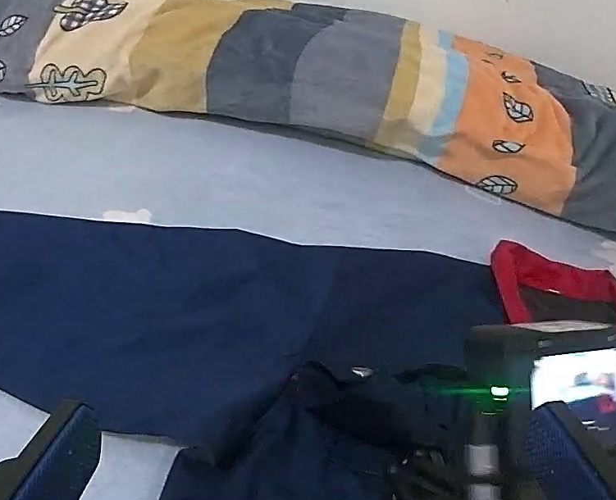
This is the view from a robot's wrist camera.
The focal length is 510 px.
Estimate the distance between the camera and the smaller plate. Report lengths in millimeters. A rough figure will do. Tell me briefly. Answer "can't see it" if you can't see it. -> can't see it
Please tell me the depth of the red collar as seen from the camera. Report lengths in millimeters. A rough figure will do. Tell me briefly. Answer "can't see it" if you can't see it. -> 494 millimeters.
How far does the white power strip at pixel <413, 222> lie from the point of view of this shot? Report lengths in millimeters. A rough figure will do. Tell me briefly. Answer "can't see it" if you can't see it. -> can't see it
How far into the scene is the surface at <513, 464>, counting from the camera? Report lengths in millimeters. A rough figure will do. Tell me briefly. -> It's 183 millimeters away.
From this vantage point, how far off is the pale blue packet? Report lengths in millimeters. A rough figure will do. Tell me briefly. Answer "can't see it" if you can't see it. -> can't see it
